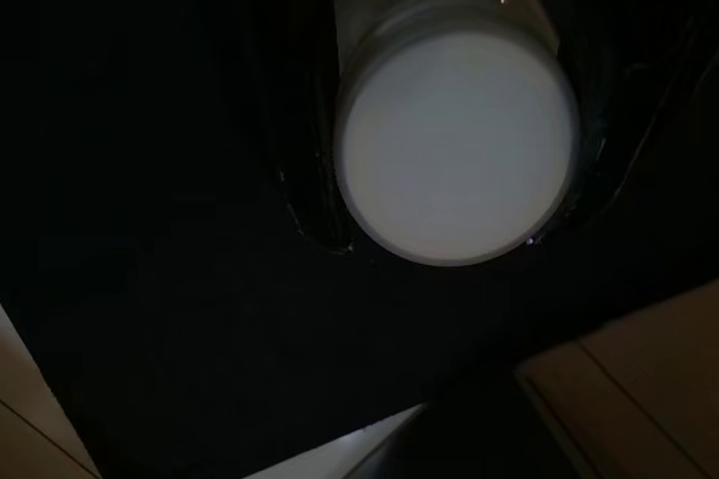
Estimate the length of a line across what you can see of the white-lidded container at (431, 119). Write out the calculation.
Real span: about 3.2 cm
Endpoints: (336, 119), (578, 119)
Span in the image = 578 - 336 = 242 px
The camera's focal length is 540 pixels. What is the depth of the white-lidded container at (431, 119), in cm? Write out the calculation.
Distance = focal length * real span / span in the image = 540 * 3.2 / 242 = 7.1 cm
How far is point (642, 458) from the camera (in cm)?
77.1
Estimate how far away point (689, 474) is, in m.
0.78
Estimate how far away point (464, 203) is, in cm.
7.8
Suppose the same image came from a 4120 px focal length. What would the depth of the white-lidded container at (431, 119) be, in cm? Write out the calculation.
Distance = focal length * real span / span in the image = 4120 * 3.2 / 242 = 54.5 cm
